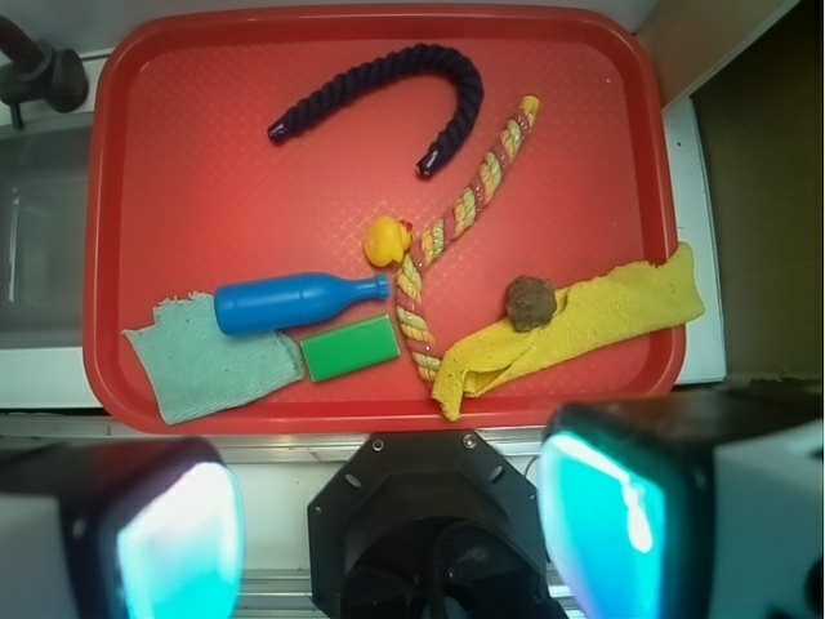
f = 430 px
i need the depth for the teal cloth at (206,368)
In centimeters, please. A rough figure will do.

28 centimeters.

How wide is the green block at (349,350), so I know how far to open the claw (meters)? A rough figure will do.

0.03 meters.

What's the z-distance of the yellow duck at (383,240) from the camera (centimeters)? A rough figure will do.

28 centimeters.

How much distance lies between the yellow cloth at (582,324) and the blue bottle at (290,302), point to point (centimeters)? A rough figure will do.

19 centimeters.

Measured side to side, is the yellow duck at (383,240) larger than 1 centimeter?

Yes.

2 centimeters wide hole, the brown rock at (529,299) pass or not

No.

